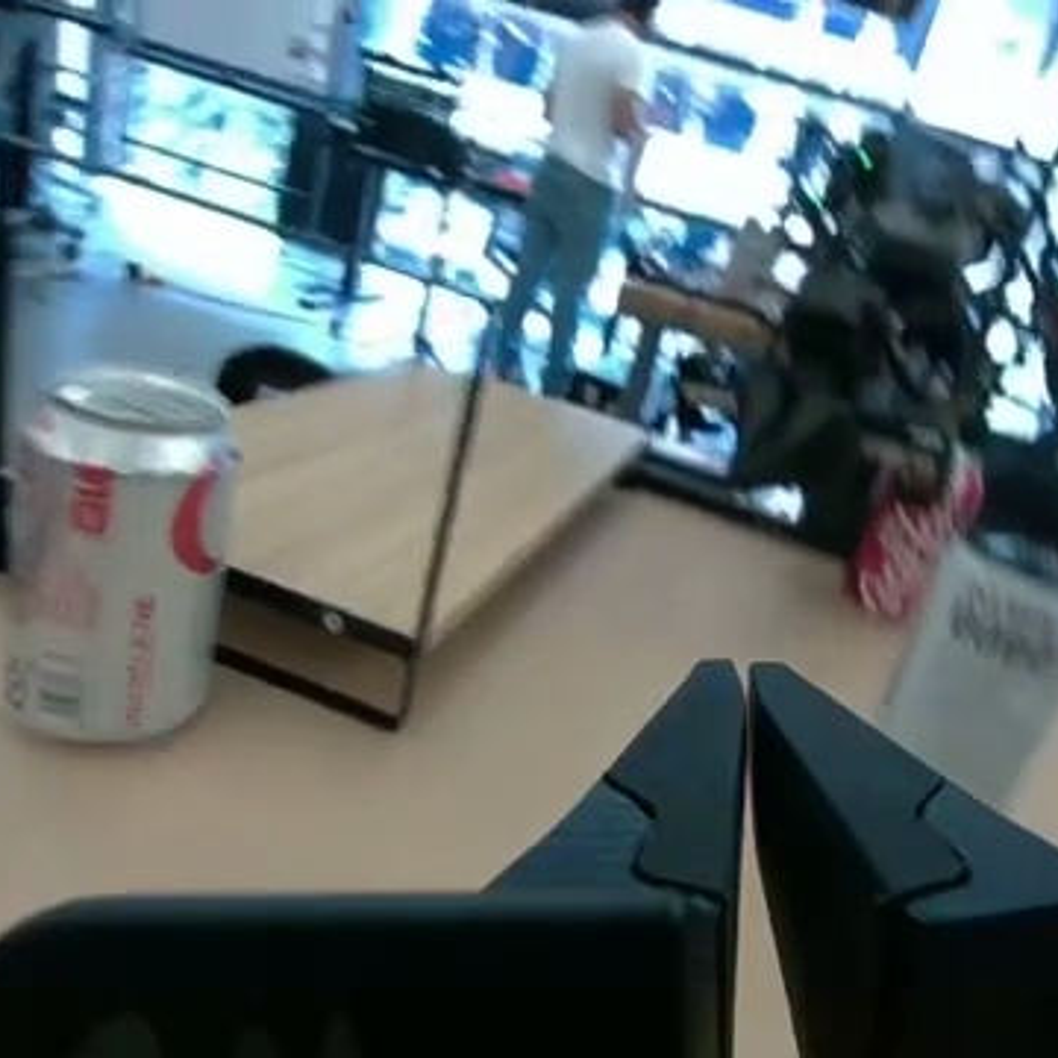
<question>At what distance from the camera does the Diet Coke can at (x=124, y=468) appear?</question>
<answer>About 28.8 cm.</answer>
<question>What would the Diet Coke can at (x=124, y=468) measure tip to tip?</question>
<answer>About 12.3 cm.</answer>
